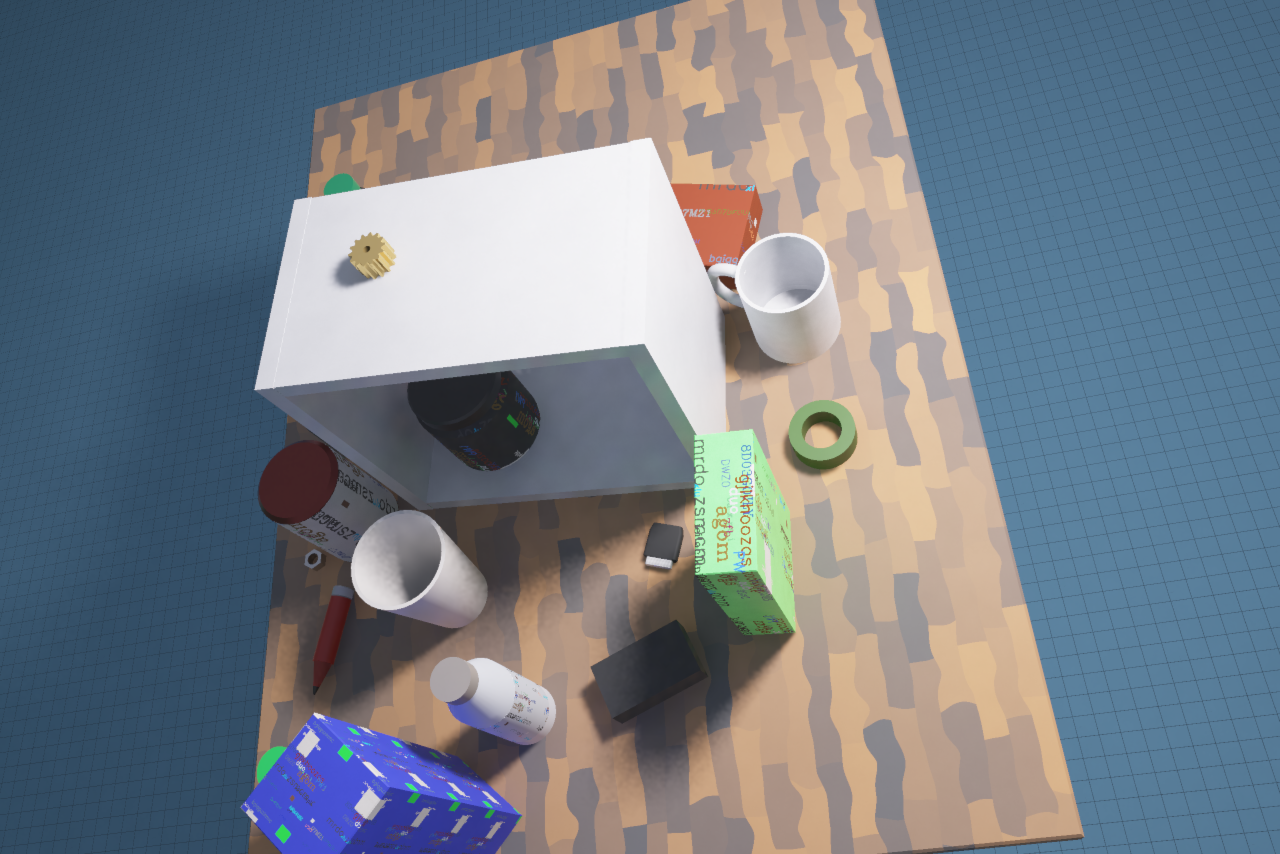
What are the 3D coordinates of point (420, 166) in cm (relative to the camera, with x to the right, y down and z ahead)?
(-23.5, -27.9, 109.6)

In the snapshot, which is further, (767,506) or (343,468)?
(343,468)

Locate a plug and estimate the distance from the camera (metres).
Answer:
(663, 545), 0.825 metres

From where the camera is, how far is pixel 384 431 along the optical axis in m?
0.84

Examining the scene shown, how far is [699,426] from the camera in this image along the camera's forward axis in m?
0.76

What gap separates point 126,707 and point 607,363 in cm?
150.4

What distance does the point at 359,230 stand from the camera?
2.432ft

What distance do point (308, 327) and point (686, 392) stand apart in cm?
26.9

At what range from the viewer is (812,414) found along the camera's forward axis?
2.708 ft

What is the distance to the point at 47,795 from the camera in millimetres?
1896

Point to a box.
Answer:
(375, 797)

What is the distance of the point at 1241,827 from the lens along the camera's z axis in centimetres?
135.5

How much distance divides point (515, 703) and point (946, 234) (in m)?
1.40

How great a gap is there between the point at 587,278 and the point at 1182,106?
1.60 meters

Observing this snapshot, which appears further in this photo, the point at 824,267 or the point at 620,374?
the point at 620,374

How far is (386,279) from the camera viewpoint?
2.342 ft

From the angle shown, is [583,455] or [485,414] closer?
[485,414]

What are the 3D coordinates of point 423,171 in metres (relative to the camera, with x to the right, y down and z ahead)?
(-0.231, -0.272, 1.091)

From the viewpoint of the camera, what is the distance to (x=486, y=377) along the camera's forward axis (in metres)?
0.82
